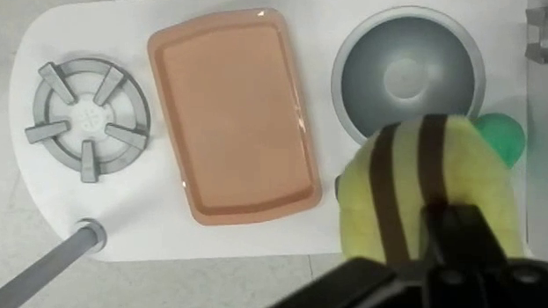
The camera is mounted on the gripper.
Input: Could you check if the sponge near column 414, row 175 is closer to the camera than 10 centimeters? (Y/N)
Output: N
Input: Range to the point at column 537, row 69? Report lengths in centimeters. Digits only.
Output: 61.4
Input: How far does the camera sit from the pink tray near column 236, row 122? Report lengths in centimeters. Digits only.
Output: 71.5
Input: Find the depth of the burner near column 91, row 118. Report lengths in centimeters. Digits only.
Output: 75.9
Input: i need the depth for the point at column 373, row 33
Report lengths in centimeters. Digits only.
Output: 68.8
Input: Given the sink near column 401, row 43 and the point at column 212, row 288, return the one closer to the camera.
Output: sink near column 401, row 43
